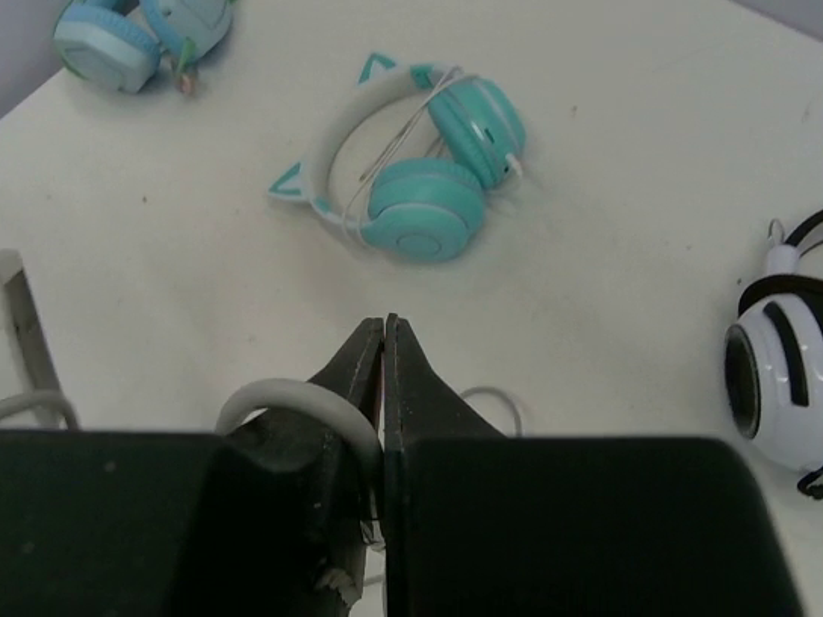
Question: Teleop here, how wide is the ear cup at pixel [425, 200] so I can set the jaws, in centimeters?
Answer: The ear cup at pixel [425, 200]: about 8 centimeters.

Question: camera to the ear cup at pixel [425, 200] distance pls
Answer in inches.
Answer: Around 16 inches.

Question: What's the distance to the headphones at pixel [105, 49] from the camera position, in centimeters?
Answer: Around 55 centimeters.

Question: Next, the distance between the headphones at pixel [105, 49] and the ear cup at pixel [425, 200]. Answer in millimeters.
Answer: Best guess: 362 millimeters.

